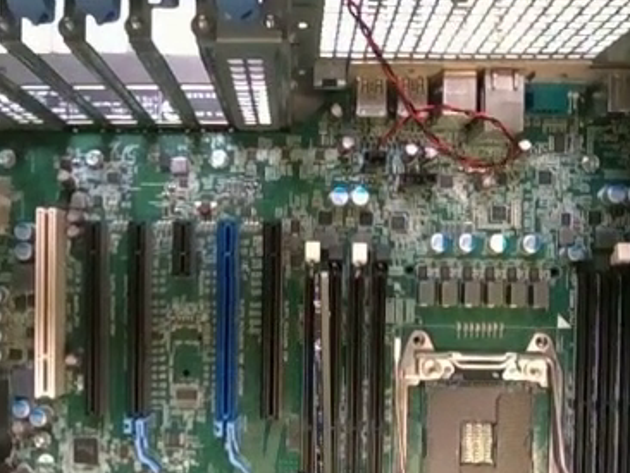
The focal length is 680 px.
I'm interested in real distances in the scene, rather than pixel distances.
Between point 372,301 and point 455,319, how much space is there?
0.039 meters

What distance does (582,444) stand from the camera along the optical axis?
0.307 m

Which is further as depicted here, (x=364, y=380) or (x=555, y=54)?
(x=364, y=380)

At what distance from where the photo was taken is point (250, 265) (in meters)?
0.314

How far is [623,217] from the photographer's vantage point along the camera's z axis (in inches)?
12.67

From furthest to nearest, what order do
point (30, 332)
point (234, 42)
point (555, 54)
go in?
point (30, 332)
point (555, 54)
point (234, 42)

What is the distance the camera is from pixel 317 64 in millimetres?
293

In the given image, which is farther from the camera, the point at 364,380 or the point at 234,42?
the point at 364,380

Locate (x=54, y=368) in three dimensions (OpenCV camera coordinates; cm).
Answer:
(-11.7, 5.9, 29.2)

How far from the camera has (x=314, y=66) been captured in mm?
296

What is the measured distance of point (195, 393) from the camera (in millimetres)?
307

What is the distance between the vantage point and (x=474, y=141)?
1.048ft

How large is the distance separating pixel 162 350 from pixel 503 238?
164mm

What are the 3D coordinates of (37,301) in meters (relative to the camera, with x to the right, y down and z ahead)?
(-0.124, 0.029, 0.294)

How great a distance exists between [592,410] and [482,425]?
2.01 inches

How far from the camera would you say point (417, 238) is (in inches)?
12.51

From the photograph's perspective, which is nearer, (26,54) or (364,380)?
(26,54)

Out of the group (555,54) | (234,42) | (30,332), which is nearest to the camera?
(234,42)

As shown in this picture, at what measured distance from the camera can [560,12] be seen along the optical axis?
0.797 feet

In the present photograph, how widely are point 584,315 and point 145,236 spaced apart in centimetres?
20.2

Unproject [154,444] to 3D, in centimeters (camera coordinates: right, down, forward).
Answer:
(-7.5, 9.7, 30.5)

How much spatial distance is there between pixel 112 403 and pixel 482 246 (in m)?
0.187

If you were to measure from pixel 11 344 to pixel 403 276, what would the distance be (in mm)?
186
